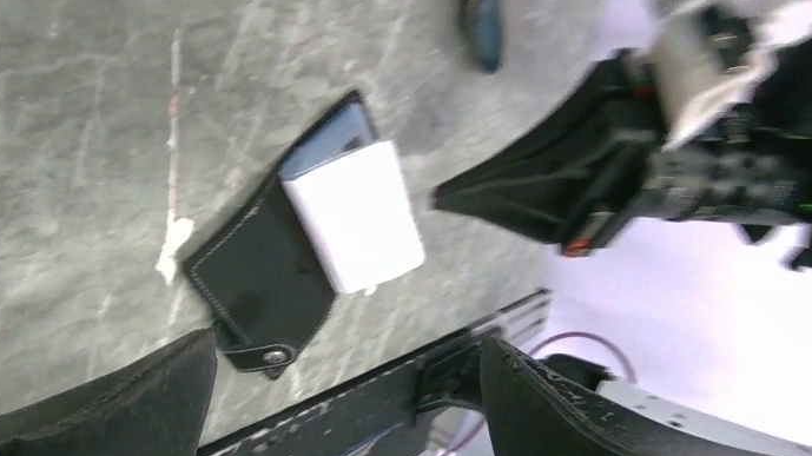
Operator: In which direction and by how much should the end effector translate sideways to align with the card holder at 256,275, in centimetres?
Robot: Left by 5.5 centimetres.
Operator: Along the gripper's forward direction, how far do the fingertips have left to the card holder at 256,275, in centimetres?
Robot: 9.7 centimetres.
